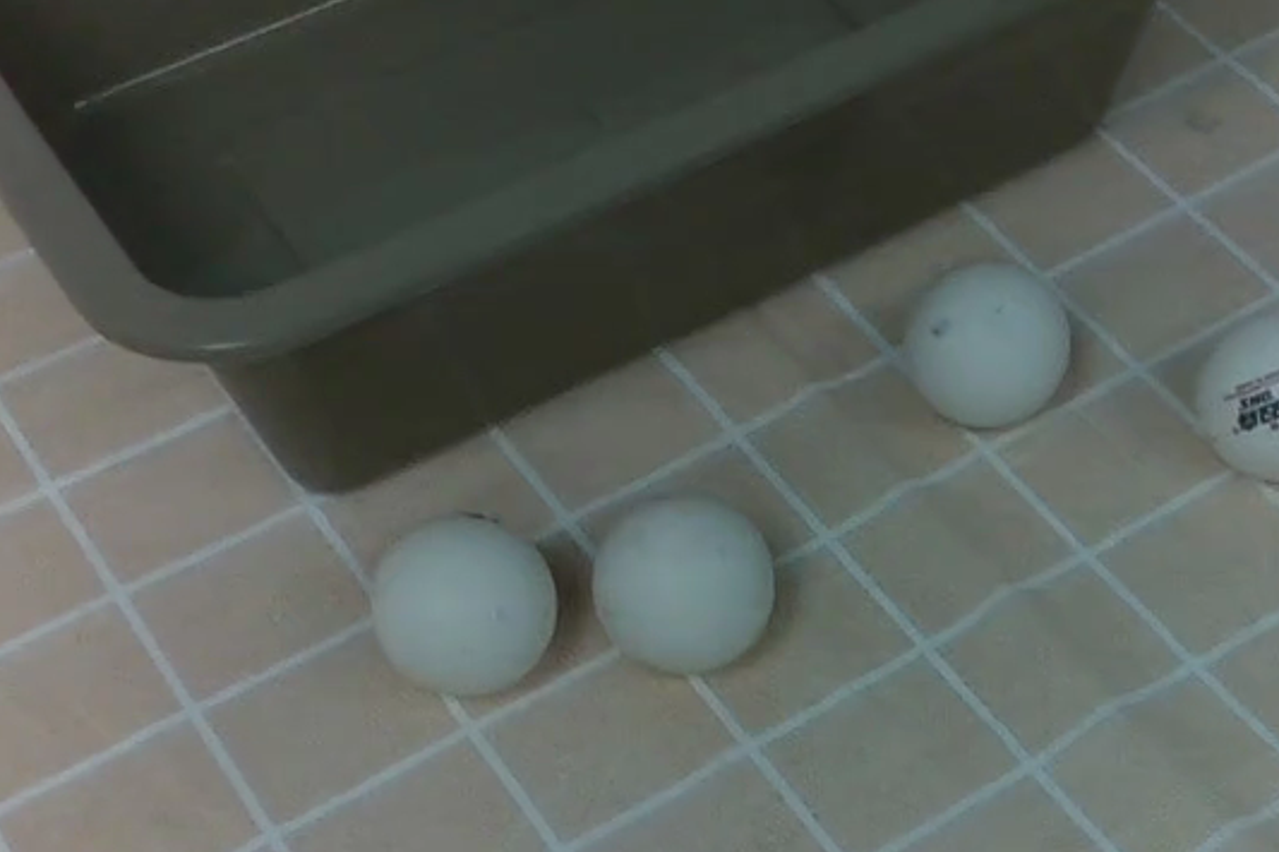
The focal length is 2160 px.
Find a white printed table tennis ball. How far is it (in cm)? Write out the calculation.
Location: (464, 582)
Endpoints: (373, 606), (555, 606)
Size in the image = 555 - 373 = 182 px
Physical size: about 3.8 cm
Distance = focal length * physical size / size in the image = 2160 * 3.8 / 182 = 45.1 cm
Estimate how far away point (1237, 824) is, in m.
0.464
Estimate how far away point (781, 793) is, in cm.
46.9
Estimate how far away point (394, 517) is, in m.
0.514
